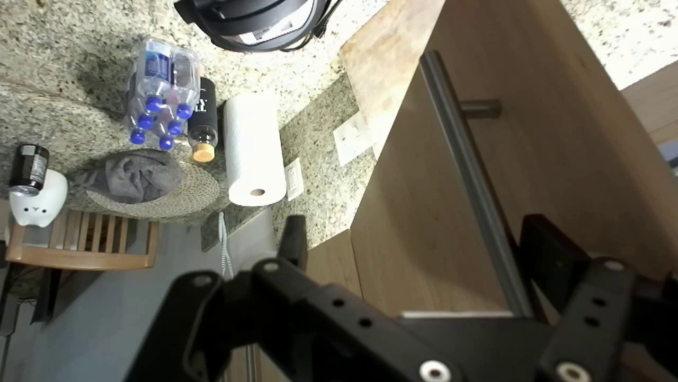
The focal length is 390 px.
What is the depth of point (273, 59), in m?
1.02
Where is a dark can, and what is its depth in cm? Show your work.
Position in the image: (29, 167)
Edges: (24, 193), (34, 144)
Span in the image = √((34 − 24)² + (193 − 144)²) = 50 px
Actual span ≈ 12.3 cm
Distance = focal length × actual span ÷ span in the image = 390 × 12.3 ÷ 50 = 95.9 cm
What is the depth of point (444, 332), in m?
0.09
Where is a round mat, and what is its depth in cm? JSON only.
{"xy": [204, 191], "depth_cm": 130.6}
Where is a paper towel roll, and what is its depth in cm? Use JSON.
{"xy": [253, 144], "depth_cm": 104.1}
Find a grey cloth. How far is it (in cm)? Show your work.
Position in the image: (141, 178)
Edges: (73, 184), (183, 171)
Span in the image = √((183 − 73)² + (184 − 171)²) = 111 px
Actual span ≈ 32.1 cm
Distance = focal length × actual span ÷ span in the image = 390 × 32.1 ÷ 111 = 112.8 cm
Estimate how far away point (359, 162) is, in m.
1.00
